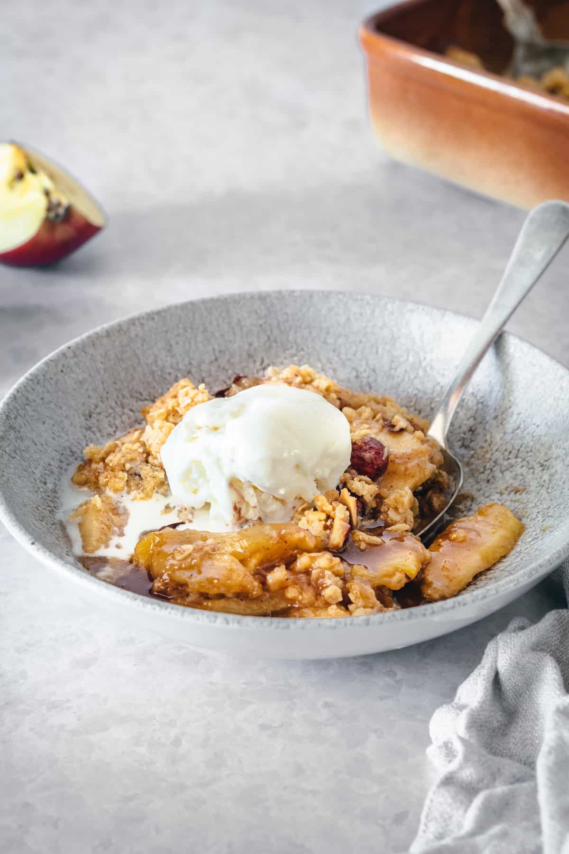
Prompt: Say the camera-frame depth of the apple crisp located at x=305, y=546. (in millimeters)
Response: It's roughly 449 millimeters from the lens.

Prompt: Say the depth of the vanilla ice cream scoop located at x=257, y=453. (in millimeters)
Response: It's roughly 462 millimeters from the lens.

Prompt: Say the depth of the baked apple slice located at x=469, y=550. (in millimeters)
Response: It's roughly 462 millimeters from the lens.

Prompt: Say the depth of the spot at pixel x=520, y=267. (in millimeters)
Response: It's roughly 548 millimeters from the lens.

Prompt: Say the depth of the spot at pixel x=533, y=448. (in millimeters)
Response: It's roughly 517 millimeters from the lens.

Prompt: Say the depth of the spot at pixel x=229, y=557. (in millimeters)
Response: It's roughly 438 millimeters from the lens.

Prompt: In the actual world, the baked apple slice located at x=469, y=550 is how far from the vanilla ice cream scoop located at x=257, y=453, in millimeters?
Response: Roughly 75 millimeters in a straight line.

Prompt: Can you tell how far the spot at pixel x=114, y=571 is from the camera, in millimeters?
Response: It's roughly 455 millimeters from the lens.

